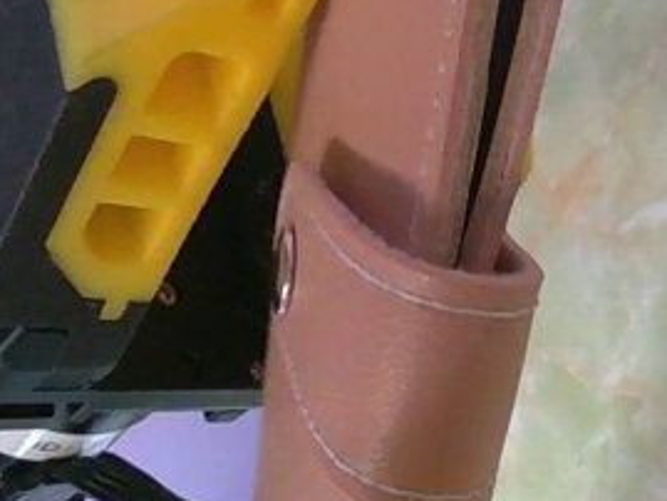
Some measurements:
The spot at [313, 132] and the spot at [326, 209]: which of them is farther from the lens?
The spot at [313, 132]
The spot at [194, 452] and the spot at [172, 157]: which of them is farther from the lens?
The spot at [194, 452]
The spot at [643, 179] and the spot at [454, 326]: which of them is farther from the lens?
The spot at [643, 179]
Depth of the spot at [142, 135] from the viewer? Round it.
0.12 metres
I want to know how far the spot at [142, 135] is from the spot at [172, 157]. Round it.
0.01 metres
